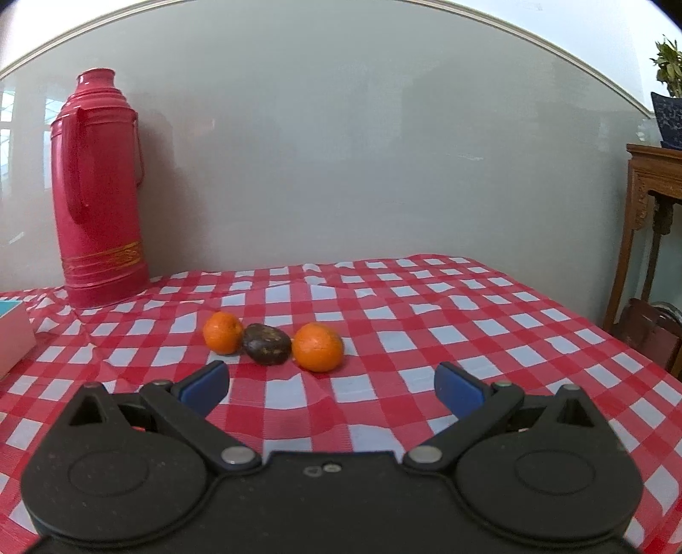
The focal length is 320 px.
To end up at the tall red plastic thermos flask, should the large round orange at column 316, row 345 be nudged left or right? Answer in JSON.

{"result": "left"}

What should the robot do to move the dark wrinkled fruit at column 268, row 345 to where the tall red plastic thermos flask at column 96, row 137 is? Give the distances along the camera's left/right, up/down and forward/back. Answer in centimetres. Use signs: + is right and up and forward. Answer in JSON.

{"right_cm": -26.7, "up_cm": 25.2, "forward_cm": 4.5}

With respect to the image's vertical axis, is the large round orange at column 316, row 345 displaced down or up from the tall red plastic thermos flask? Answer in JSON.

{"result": "down"}

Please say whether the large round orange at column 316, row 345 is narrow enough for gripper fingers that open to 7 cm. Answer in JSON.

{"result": true}

